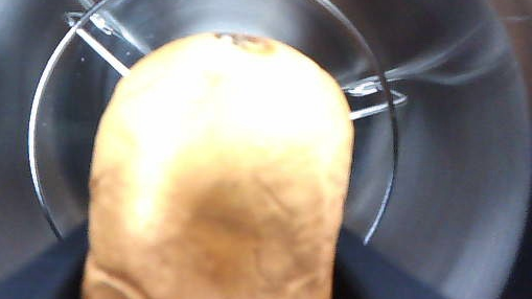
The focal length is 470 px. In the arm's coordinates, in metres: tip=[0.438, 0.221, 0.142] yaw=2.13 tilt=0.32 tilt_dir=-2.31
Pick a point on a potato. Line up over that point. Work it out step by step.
Potato: pixel (218, 198)
Spot straight below the gripper: (209, 215)
Gap right in the picture ≈ 0.005 m
Gap up in the picture ≈ 0.018 m
Picture right, in the arm's axes = (cos(yaw), sin(yaw)) = (cos(2.13), sin(2.13)) = (-0.531, 0.848)
Picture up, in the arm's axes = (-sin(yaw), cos(yaw)) = (-0.848, -0.531)
Move = gap right * picture right + gap up * picture up = 0.005 * (-0.531, 0.848) + 0.018 * (-0.848, -0.531) = (-0.018, -0.005) m
Goal = tip + move = (0.438, 0.221) + (-0.018, -0.005) = (0.420, 0.216) m
Distance to move = sqrt((-0.018)^2 + (-0.005)^2) = 0.019 m
Lined up already (within 0.02 m)? 0.019 < 0.02, so yes
